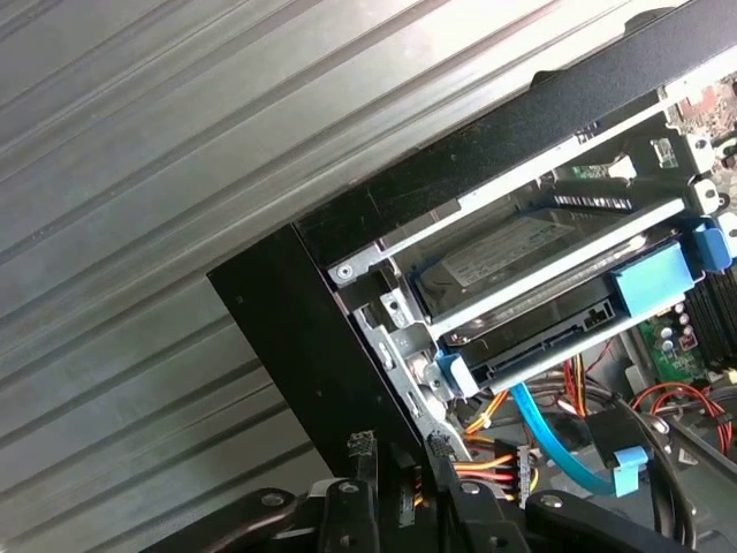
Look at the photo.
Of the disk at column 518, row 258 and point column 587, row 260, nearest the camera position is point column 587, row 260.
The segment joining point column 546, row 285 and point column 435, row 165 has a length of 2.8in.
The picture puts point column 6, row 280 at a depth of 13.1in.
